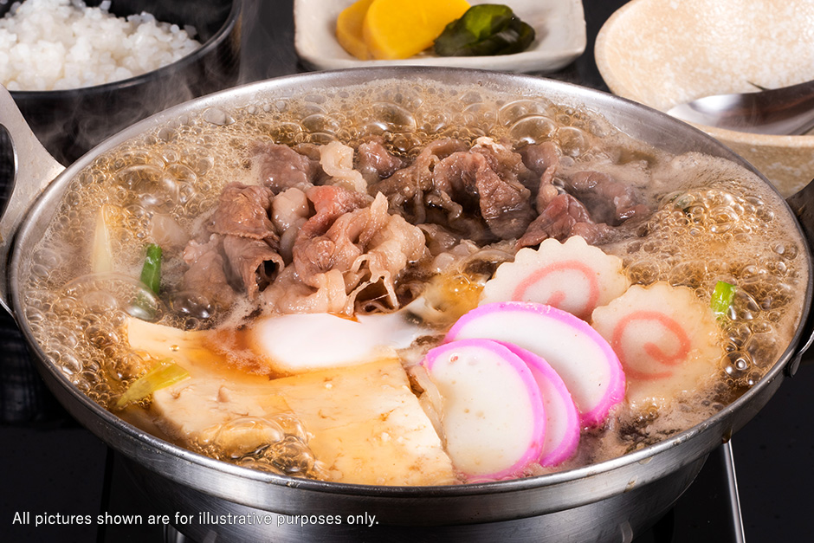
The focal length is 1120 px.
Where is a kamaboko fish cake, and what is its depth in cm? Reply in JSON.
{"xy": [662, 341], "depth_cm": 28.9}
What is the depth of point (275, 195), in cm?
33.2
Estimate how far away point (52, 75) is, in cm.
40.8
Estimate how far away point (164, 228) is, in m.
0.324
